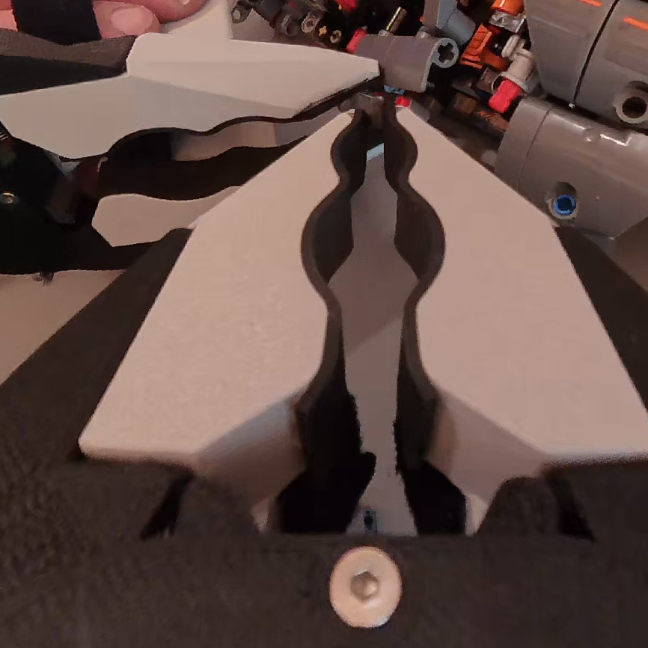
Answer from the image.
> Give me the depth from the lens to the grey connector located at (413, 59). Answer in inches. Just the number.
5.9
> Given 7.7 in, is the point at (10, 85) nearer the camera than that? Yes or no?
Yes
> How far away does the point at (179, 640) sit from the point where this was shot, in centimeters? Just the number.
5.5
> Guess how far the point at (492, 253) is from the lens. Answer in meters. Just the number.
0.088
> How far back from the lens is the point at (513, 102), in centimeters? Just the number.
14.2
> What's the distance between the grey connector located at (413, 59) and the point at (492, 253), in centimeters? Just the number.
8.8
